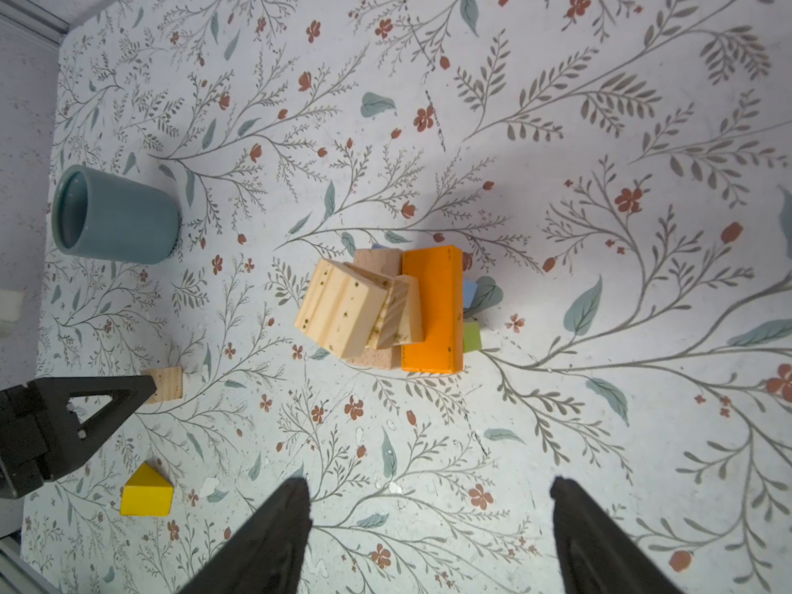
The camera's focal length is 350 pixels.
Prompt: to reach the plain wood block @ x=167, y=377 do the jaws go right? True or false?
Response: False

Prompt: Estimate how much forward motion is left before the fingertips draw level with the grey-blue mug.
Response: About 24.7 centimetres.

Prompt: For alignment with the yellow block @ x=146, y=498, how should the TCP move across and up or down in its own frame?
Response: In the end effector's frame, pointing the fingers straight at the yellow block @ x=146, y=498 calls for a shift of 27.5 centimetres to the left and 22.4 centimetres down.

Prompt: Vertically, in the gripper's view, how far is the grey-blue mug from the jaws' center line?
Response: Target offset 1.2 centimetres up.

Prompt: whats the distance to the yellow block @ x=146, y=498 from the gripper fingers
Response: Close to 39.0 centimetres.

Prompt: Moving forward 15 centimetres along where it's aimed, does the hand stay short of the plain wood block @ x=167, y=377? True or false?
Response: True

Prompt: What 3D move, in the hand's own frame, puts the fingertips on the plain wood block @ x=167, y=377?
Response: Go 25.4 centimetres to the left, 12.5 centimetres down and 21.0 centimetres forward.

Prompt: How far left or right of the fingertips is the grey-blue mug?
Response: Roughly 27.7 centimetres to the left.

